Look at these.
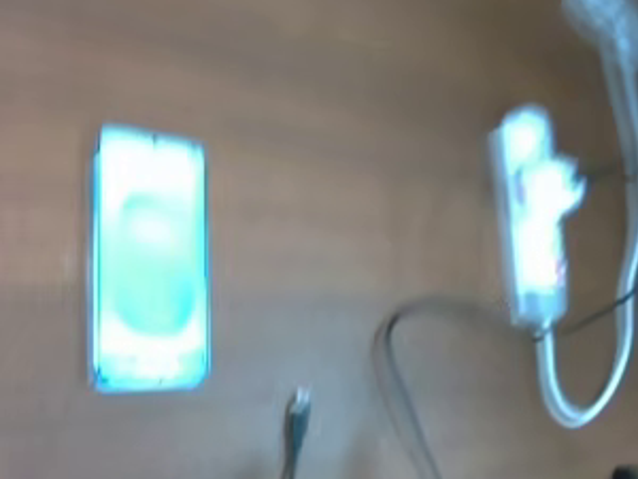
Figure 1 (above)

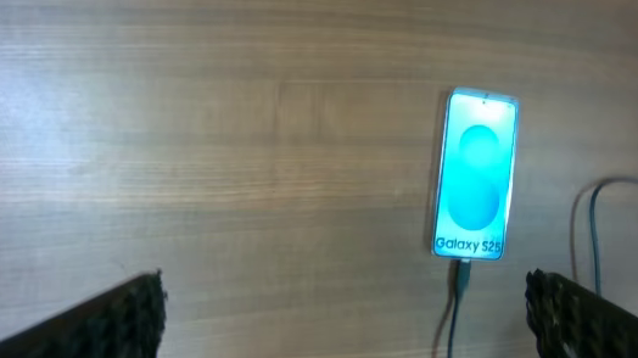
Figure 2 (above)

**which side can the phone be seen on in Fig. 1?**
left

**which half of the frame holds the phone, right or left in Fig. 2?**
right

